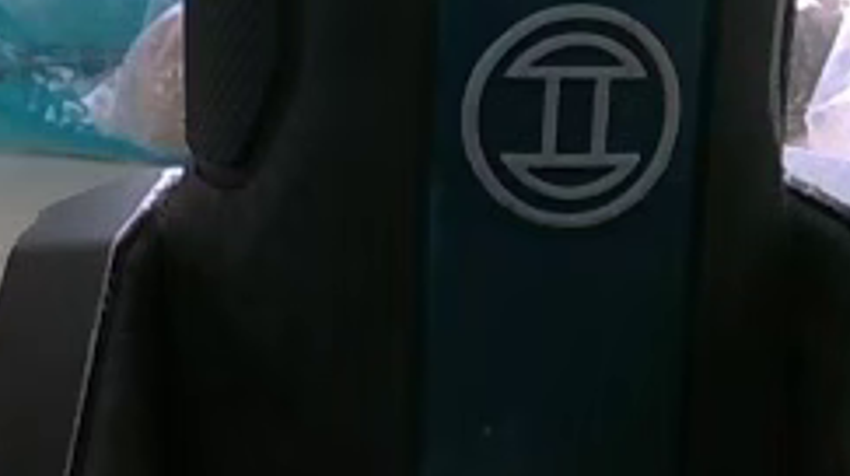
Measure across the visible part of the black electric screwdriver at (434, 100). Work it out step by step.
Real size ≈ 3.1 cm
Edges: (191, 91), (775, 114)
Size in pixels = sqrt((775 - 191)^2 + (114 - 91)^2) = 584 px
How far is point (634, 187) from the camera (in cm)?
6.9
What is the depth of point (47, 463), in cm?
6.3
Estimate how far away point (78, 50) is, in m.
0.59
